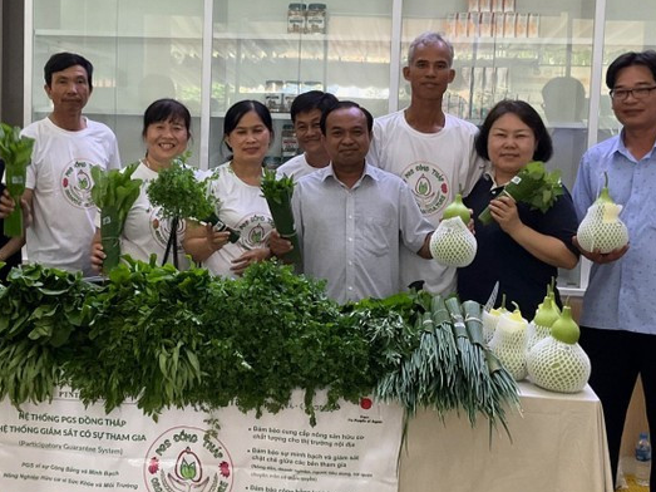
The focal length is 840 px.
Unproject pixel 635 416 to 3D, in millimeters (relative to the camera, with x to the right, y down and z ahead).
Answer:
(1380, 765, 3834)

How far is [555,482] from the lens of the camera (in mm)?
1972

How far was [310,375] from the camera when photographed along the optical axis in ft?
6.37

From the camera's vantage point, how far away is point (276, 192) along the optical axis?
244 centimetres

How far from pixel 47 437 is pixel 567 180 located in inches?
119

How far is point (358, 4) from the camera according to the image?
4.27 m

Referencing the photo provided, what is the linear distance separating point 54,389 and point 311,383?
0.63m

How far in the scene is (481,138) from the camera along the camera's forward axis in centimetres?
282

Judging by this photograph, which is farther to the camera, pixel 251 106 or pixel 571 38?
pixel 571 38

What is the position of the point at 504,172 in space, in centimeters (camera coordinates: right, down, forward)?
(55, -23, 264)

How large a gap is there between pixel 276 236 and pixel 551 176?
2.70 feet

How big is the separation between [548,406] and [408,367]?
0.34 meters

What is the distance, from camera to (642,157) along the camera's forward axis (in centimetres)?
276

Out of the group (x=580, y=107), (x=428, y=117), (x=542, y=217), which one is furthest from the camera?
(x=580, y=107)

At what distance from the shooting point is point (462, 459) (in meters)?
1.98

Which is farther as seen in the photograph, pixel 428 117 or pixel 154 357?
pixel 428 117

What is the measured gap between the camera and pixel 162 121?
293cm

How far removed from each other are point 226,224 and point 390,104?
1623mm

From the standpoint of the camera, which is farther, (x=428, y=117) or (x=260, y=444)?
(x=428, y=117)

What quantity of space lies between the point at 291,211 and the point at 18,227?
0.98m

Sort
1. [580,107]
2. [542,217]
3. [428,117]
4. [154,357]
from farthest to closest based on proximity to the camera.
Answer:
[580,107], [428,117], [542,217], [154,357]

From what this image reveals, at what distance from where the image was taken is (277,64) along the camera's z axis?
14.1 feet

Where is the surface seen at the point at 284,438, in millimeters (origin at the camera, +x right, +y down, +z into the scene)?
(-105, 460, 1994)
